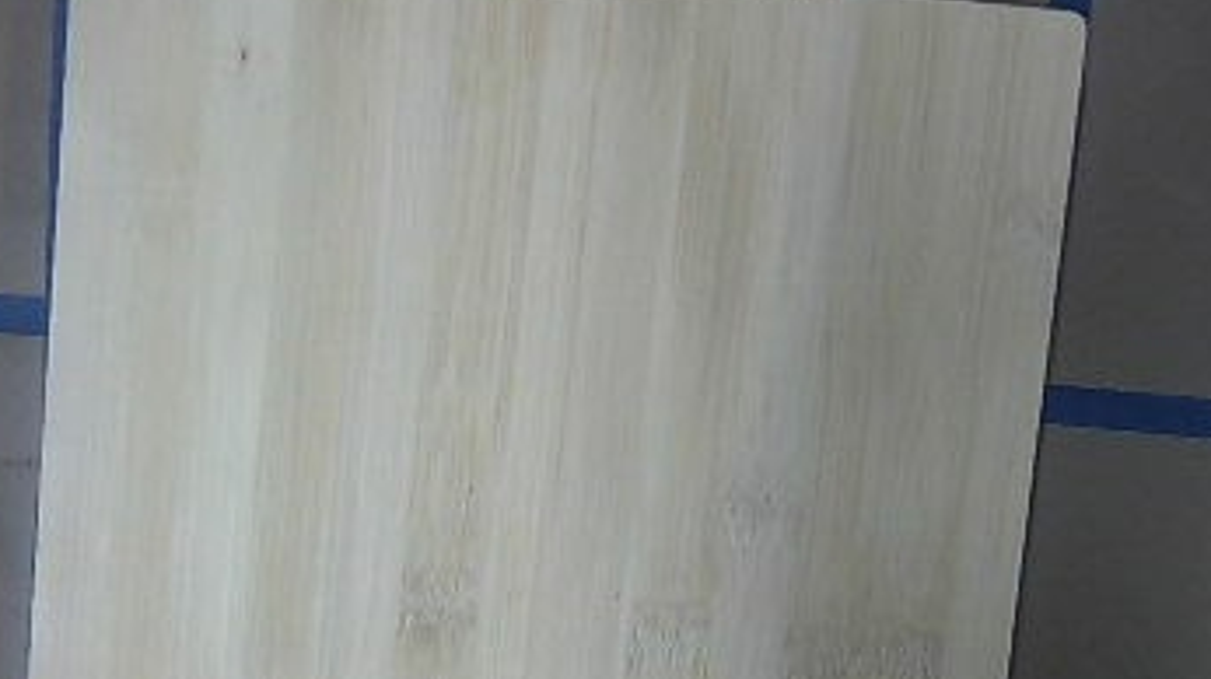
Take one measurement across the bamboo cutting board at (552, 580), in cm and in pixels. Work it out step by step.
Physical span ≈ 24.2 cm
Edge pixels: (38, 530), (1010, 625)
Apparent span = sqrt((1010 - 38)^2 + (625 - 530)^2) = 977 px
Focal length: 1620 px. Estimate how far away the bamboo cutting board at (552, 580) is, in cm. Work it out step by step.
Depth = focal length * physical span / apparent span = 1620 * 24.2 / 977 = 40.1 cm
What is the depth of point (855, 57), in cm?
38.6
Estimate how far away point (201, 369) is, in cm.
39.9
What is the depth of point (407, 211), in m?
0.393
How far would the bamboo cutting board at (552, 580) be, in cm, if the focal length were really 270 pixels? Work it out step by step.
Depth = focal length * physical span / apparent span = 270 * 24.2 / 977 = 6.7 cm
